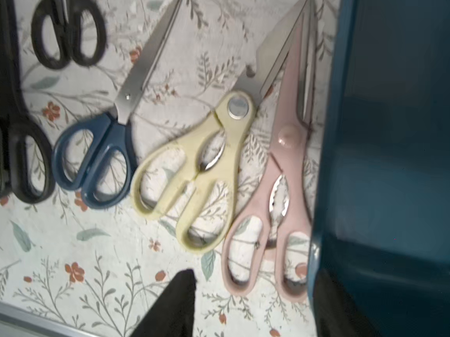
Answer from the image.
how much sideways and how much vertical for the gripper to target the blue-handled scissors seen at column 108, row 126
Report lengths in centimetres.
Left 11.8 centimetres; up 0.2 centimetres.

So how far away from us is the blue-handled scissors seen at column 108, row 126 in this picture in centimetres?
Around 20.6 centimetres.

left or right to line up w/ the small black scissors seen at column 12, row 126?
Left.

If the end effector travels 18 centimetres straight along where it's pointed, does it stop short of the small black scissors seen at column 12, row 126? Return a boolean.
False

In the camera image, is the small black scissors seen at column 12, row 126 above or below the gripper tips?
Above.

